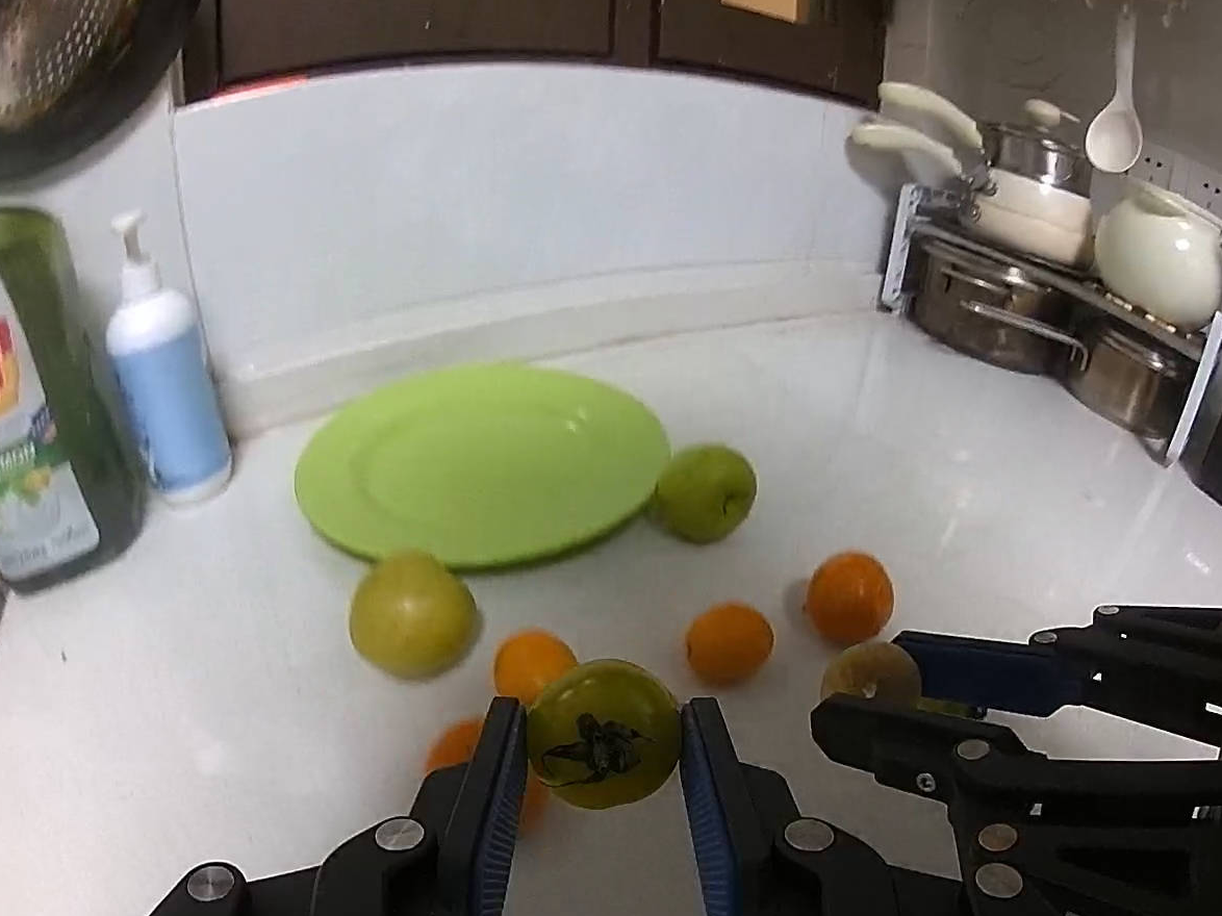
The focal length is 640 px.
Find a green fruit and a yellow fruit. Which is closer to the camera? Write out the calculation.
Green fruit: at (705, 491), depth ≈ 30.6 cm
Yellow fruit: at (728, 642), depth ≈ 24.5 cm
Compare the depths: 24.5 < 30.6
Answer: yellow fruit
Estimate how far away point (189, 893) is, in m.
0.06
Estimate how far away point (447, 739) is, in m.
0.20
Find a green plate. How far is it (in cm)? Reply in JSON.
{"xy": [503, 463], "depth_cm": 37.9}
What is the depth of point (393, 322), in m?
0.45
